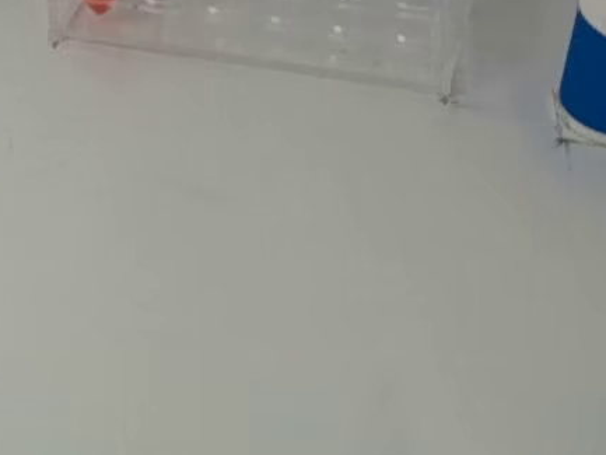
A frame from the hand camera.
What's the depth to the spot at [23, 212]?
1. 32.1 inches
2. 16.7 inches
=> 2.
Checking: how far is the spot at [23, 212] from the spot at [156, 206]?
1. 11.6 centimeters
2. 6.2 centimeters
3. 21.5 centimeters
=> 2.
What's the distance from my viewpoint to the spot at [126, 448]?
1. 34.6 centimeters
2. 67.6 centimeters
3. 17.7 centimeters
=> 1.
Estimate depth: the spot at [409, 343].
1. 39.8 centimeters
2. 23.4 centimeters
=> 1.
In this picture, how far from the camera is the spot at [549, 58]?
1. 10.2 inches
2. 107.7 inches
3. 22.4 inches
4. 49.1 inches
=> 3.
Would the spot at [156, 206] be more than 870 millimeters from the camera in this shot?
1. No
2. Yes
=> 1.
